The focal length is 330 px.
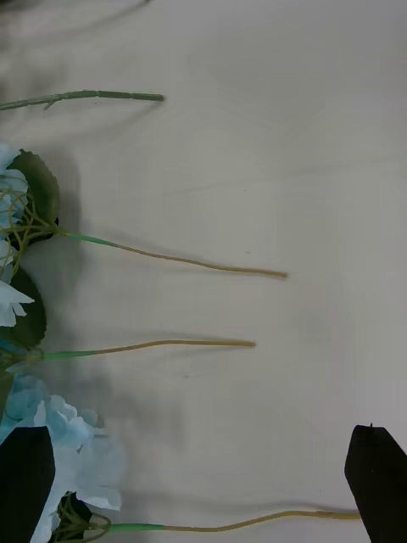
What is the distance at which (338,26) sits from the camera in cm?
31.9

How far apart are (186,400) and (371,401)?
15.2 cm

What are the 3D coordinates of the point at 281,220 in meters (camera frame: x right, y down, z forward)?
(0.072, -0.046, 0.300)

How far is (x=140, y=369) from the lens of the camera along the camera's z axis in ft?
0.982

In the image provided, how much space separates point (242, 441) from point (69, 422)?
0.464 ft

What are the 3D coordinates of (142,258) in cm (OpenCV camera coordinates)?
(-5.5, -1.2, 31.4)

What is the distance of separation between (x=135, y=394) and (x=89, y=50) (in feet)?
1.185

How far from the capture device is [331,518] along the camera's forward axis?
25.9cm

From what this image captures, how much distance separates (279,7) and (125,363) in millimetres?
381

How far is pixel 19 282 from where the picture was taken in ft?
1.045

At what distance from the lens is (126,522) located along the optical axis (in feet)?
0.925

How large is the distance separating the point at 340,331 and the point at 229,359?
97 millimetres

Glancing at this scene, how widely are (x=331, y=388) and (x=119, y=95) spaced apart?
347 mm

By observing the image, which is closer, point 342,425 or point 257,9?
point 342,425

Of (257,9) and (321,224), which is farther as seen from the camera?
(257,9)

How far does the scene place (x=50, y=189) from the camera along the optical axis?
1.005 ft

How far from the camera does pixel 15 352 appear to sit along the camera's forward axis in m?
0.310

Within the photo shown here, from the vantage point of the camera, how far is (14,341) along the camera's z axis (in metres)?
0.301

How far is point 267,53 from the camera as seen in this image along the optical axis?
325 mm

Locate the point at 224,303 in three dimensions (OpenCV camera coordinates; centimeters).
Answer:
(2.0, 2.8, 29.7)

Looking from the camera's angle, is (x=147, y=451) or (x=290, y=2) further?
(x=290, y=2)
